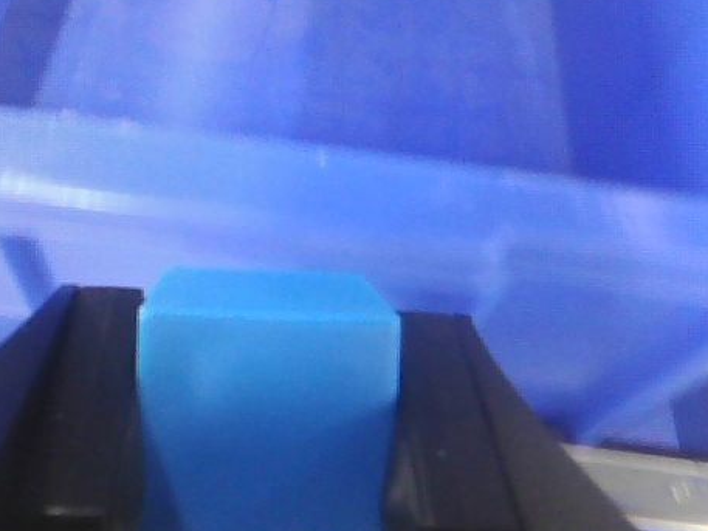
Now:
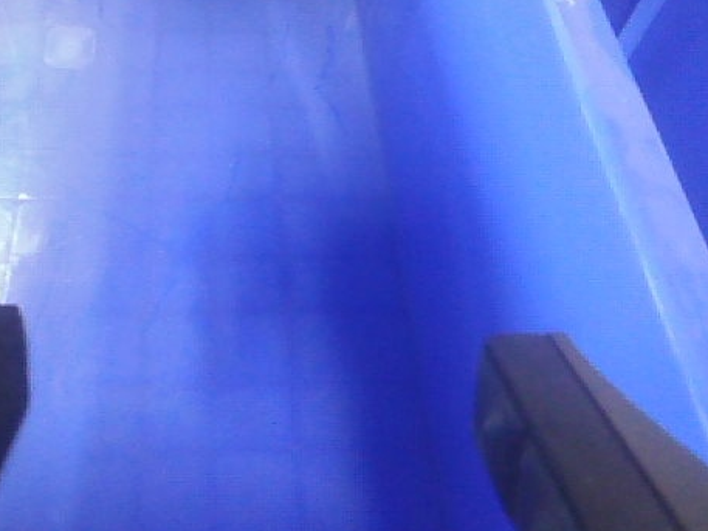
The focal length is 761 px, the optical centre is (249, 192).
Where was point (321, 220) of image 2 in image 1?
[489, 10]
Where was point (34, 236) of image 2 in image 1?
out of view
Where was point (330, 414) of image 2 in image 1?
[490, 136]
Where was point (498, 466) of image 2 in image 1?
on the gripper
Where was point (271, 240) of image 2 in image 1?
[446, 19]
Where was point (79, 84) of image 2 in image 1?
out of view
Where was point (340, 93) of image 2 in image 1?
out of view
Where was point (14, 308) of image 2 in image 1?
on the gripper
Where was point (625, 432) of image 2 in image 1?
on the gripper
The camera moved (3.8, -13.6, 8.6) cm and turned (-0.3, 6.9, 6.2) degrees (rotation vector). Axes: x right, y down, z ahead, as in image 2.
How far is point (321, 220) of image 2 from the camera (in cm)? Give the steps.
Match in image 1: (489, 10)
Lens distortion: small
Without the rotation = (489, 10) rotated by (0.3, -6.9, -6.2) degrees = (371, -8)
Parallax in y = -8 - 220 = -228 px
Pixels from centre = -8 - 192 = -200 px
Depth = (focal length * move down - pixels from centre * move ahead) / parallax = (761 * (-13.6) - (-200) * 8.6) / (-228) = (-10349.6 - (-1720)) / (-228) = -8629.6 / (-228) = 37.8 cm
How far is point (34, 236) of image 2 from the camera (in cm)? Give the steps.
Match in image 1: out of view, so can't triangulate
Depth ~ 36.0 cm
